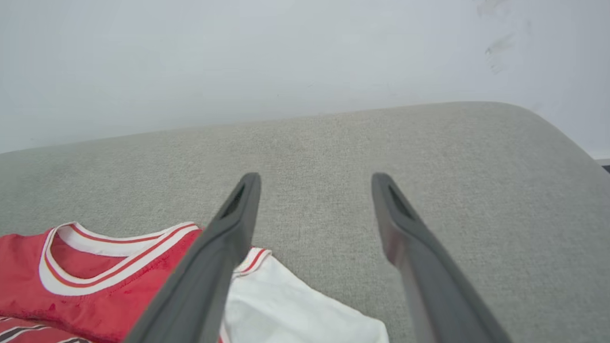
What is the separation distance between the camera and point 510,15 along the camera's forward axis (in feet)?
1.52

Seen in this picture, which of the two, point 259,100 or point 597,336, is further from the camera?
point 259,100

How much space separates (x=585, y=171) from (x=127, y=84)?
774 mm

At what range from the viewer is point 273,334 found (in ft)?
0.63

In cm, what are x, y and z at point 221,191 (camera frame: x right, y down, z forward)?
(-9.2, 2.1, 31.0)

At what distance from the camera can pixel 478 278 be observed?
7.93 inches

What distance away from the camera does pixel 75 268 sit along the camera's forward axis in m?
0.25

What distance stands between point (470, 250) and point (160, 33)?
1.997 ft

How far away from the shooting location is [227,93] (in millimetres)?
598

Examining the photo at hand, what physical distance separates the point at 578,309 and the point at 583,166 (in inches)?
7.04

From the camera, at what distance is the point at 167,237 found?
0.25 meters

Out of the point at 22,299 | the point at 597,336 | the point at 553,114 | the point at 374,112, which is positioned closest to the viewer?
the point at 597,336

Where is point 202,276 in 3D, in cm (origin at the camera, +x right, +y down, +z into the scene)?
(-2.5, 2.5, 6.8)

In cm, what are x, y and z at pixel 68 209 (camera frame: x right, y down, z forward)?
(-28.0, 4.6, 32.9)

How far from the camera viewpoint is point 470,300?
0.204ft

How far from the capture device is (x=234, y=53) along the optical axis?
54.3cm

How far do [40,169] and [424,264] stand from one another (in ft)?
1.85

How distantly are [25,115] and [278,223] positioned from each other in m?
0.81

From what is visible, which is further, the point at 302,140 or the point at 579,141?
the point at 579,141

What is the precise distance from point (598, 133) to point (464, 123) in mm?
508

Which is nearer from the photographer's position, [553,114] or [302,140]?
[302,140]

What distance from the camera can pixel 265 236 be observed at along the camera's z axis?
0.25 m

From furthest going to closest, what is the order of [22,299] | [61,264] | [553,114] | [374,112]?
1. [553,114]
2. [374,112]
3. [61,264]
4. [22,299]
